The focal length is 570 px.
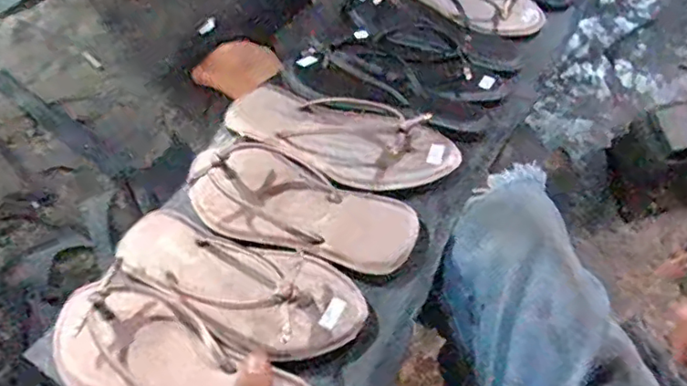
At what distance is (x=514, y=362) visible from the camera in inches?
16.84

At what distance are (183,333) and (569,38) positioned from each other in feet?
1.979

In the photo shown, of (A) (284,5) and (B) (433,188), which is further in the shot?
(A) (284,5)

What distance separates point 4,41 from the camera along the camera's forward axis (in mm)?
747

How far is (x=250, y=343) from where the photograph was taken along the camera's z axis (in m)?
0.432

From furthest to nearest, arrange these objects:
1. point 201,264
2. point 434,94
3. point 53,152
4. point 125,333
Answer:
point 53,152 → point 434,94 → point 201,264 → point 125,333

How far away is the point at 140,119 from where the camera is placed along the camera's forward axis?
0.719 metres

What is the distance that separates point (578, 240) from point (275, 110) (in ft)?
1.223

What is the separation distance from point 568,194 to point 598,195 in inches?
1.26

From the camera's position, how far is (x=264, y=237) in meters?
0.489

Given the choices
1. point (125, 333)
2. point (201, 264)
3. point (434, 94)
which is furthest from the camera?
point (434, 94)

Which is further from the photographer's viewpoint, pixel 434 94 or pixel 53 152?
pixel 53 152

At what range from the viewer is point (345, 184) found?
0.504m

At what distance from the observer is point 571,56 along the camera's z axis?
0.736m

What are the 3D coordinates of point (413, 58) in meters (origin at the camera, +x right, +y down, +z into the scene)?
(0.078, -0.149, 0.632)

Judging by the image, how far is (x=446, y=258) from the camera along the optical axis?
1.514ft

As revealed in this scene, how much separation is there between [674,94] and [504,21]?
236 mm

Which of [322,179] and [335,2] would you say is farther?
[335,2]

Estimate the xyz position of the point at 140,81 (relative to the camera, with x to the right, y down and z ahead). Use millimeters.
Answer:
(-262, -144, 737)

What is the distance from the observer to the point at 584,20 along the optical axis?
758 mm

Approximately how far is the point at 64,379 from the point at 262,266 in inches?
6.59

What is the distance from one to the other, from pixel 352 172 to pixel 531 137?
0.289m

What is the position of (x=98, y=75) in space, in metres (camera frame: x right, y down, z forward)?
(-0.317, -0.153, 0.740)
